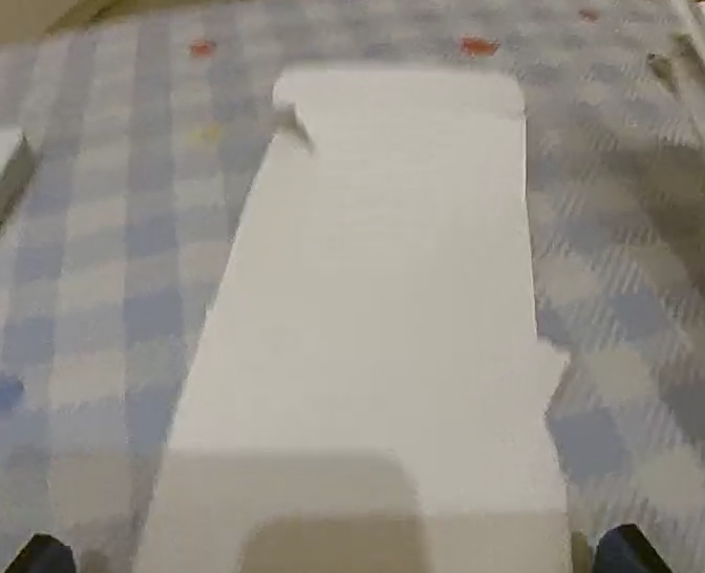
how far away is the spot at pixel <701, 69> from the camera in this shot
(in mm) 139
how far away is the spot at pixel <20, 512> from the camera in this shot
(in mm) 119
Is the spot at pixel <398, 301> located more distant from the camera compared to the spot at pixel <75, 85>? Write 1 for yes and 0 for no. 0
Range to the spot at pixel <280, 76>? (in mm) 227
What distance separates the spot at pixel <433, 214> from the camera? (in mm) 181
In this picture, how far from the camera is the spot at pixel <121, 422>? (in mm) 135
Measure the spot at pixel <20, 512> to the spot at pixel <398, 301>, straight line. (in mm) 101
